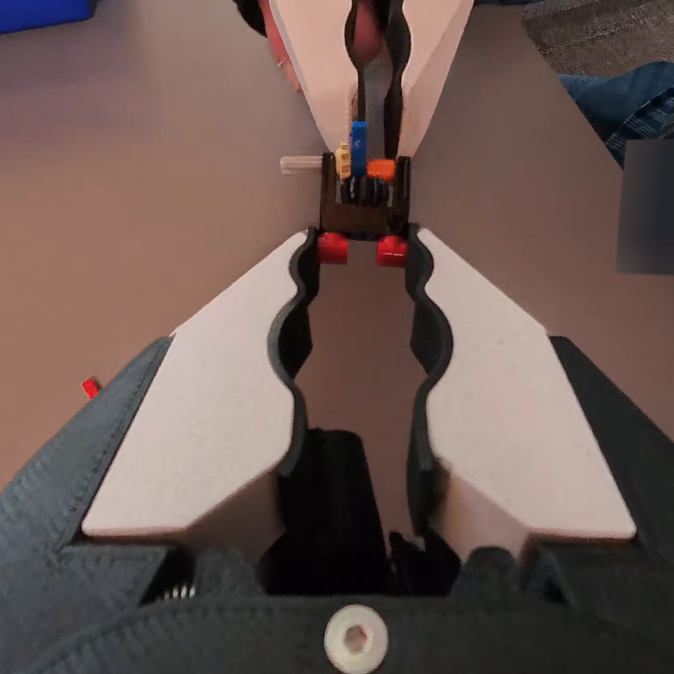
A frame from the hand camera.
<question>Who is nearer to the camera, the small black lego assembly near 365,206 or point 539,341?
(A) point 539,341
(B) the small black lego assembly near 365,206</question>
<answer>(A) point 539,341</answer>
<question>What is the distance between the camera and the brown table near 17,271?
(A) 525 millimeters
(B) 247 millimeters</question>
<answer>(B) 247 millimeters</answer>
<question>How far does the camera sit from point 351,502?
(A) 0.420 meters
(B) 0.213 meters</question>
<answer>(B) 0.213 meters</answer>
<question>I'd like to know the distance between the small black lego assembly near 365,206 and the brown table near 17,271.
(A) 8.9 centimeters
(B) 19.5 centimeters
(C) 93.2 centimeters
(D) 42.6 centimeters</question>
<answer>(B) 19.5 centimeters</answer>
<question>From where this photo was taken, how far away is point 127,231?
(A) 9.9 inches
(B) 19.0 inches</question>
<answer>(A) 9.9 inches</answer>
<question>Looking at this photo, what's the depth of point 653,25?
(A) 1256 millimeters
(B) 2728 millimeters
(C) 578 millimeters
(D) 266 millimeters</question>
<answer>(A) 1256 millimeters</answer>
